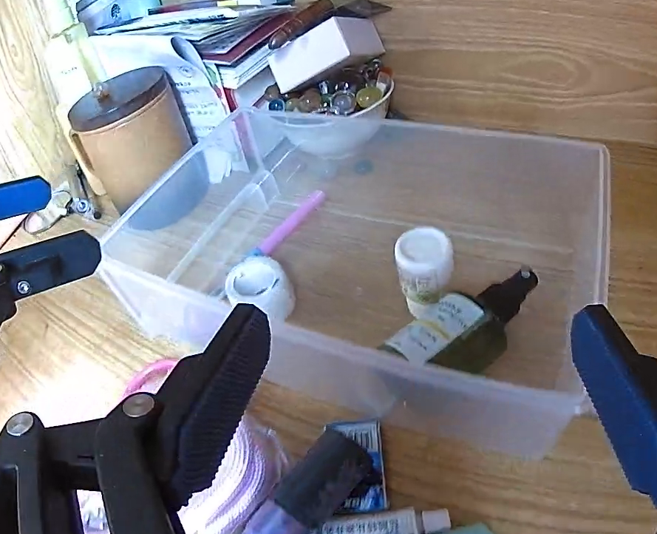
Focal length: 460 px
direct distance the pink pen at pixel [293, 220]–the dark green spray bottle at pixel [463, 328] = 17 cm
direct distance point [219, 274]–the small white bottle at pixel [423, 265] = 16 cm
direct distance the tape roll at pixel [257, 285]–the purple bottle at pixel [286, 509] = 14 cm
